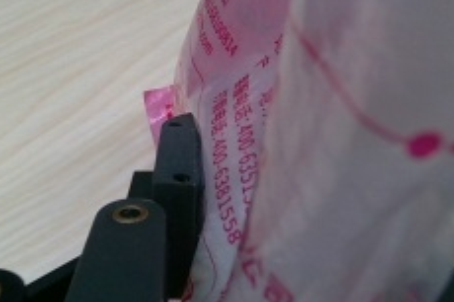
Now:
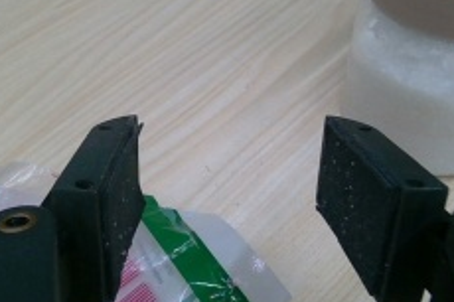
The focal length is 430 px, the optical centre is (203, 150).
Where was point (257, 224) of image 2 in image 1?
hidden
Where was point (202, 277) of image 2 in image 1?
moved
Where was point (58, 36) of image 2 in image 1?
[172, 3]
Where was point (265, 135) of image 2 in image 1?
hidden
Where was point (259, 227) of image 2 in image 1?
hidden
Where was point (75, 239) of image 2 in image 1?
on the gripper
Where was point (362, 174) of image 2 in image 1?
on the gripper
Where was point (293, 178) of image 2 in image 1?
out of view
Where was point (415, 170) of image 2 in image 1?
on the gripper
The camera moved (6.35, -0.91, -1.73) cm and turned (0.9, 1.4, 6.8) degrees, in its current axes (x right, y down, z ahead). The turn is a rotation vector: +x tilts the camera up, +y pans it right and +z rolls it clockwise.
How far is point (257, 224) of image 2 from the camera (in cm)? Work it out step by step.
Same point in image 1: hidden, so can't triangulate
Depth ~ 19.2 cm
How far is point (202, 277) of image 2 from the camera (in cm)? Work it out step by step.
Same point in image 1: it moved, so can't triangulate
Depth ~ 13.4 cm
